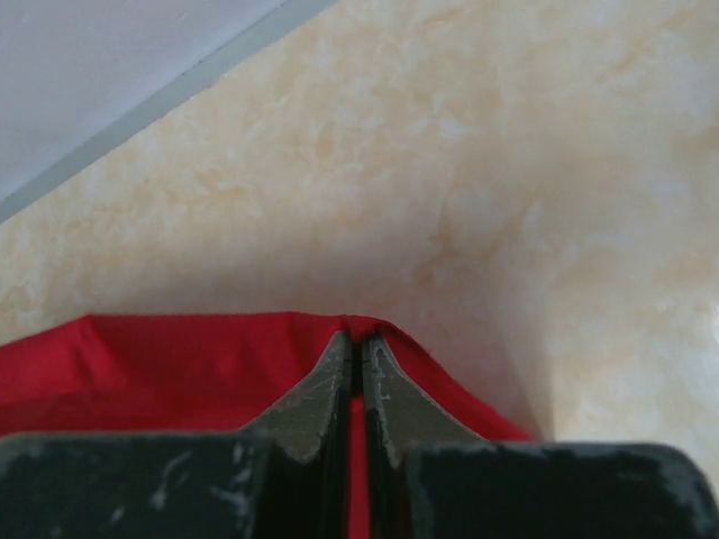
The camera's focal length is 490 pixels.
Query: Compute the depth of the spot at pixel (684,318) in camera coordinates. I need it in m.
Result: 0.213
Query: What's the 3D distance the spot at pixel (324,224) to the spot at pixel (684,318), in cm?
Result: 19.9
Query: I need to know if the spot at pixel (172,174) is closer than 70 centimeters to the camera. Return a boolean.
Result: True
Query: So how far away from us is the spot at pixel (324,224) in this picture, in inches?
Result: 12.0
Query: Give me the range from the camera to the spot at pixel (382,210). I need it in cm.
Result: 28.6
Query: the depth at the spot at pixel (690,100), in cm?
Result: 21.2
